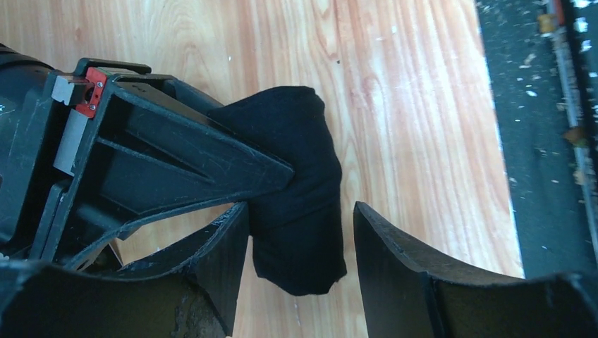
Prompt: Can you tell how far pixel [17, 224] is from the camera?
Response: approximately 12.4 cm

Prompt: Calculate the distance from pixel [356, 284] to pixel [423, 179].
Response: approximately 6.7 cm

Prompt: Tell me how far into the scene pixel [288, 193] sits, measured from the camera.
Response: approximately 13.8 cm

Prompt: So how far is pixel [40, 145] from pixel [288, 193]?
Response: approximately 9.9 cm

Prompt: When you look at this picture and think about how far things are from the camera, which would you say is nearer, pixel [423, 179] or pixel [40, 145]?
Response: pixel [40, 145]

